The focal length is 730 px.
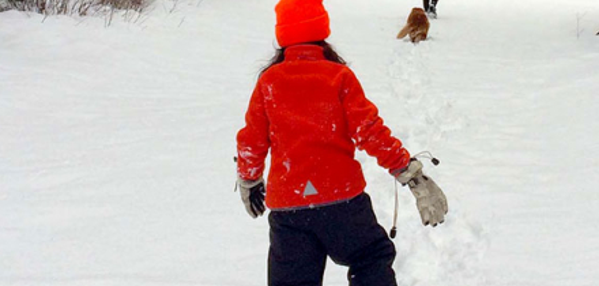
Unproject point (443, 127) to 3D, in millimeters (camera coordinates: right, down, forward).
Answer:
(1464, -156, 7272)

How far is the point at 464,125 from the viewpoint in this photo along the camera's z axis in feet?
24.0

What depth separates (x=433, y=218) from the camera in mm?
2885

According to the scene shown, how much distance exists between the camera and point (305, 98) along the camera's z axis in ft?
9.41

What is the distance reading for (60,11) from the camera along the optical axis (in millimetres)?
12873

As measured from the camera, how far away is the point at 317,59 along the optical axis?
9.61 ft

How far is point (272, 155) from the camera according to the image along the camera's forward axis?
300 cm

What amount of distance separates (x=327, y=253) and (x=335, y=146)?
17.8 inches

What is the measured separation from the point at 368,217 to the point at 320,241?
8.5 inches

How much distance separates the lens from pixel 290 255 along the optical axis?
2873mm

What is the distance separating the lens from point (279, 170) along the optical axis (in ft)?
9.49

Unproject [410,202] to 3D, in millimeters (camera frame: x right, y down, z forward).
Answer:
(846, 450, 5439)

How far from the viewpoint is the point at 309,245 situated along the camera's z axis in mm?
2893

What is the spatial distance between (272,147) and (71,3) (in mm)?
11601

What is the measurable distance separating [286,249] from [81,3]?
11.5m

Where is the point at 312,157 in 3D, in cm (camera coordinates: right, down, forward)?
(6, 6, 286)

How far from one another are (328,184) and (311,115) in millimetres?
279
